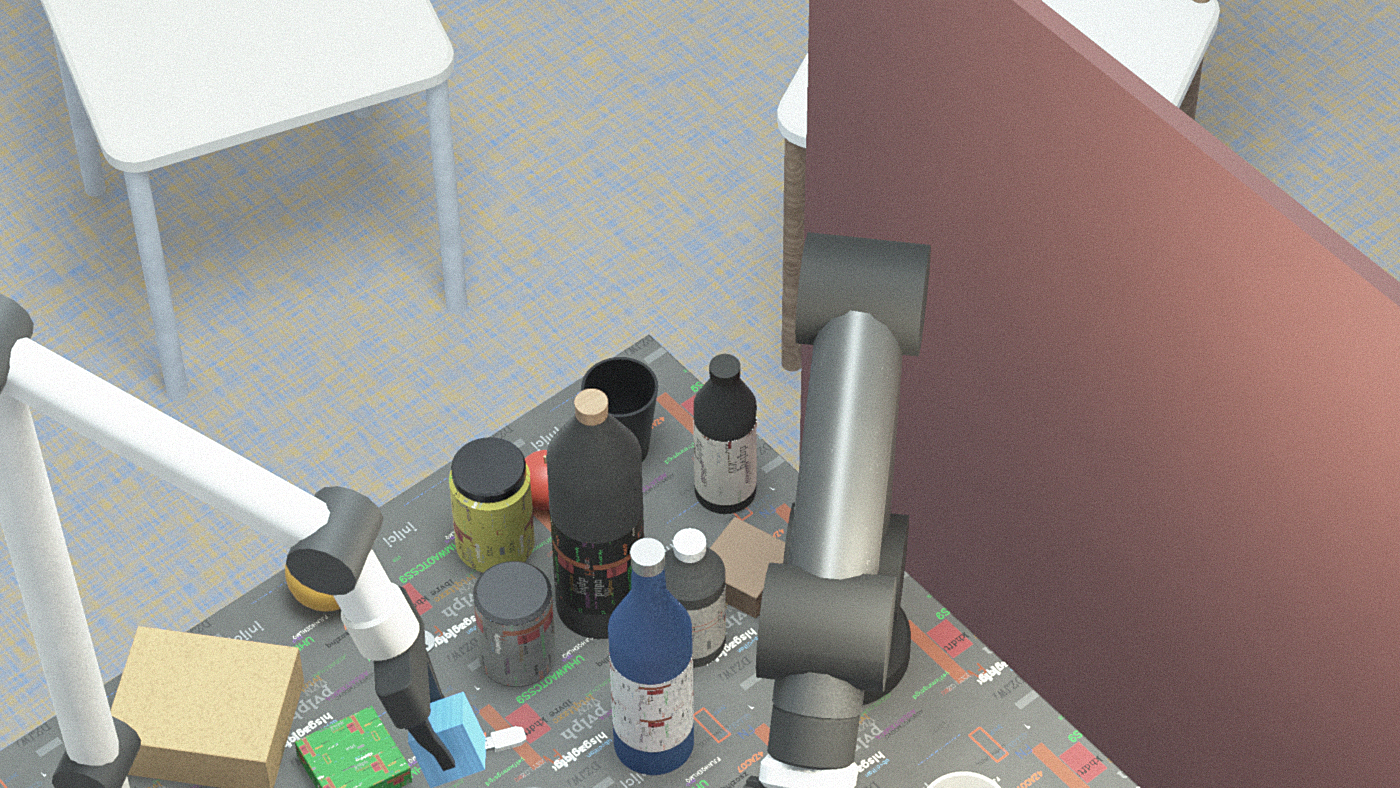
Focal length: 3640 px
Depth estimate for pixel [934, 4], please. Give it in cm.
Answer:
339 cm
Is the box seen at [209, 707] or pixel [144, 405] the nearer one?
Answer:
pixel [144, 405]
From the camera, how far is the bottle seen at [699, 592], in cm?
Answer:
339 cm
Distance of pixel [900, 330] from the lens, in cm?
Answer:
315 cm
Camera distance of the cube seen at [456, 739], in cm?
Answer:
296 cm
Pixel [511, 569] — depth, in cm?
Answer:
342 cm
